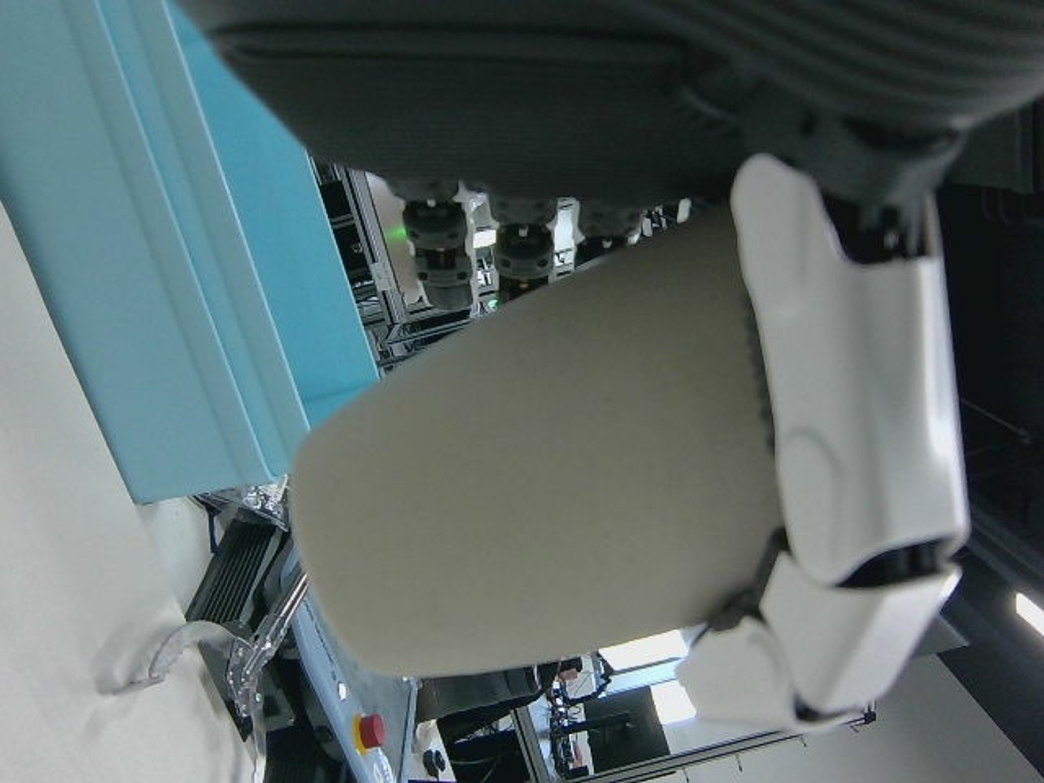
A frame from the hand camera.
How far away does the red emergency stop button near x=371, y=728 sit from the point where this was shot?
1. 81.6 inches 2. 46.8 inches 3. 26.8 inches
3
